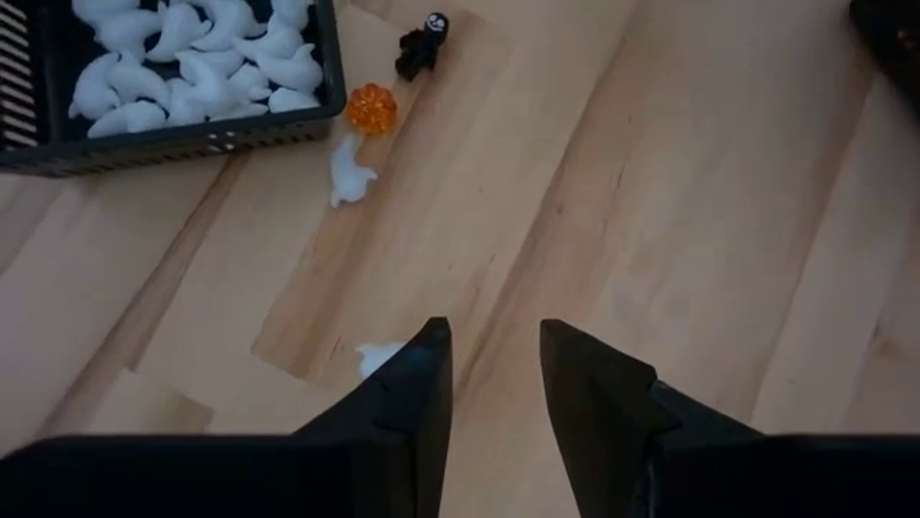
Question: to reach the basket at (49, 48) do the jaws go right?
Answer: no

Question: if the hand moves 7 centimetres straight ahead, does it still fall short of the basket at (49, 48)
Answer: yes

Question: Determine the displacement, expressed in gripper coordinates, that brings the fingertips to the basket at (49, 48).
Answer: left: 20.4 centimetres, then up: 7.6 centimetres, then forward: 14.0 centimetres

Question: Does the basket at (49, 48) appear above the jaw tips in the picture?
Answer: yes

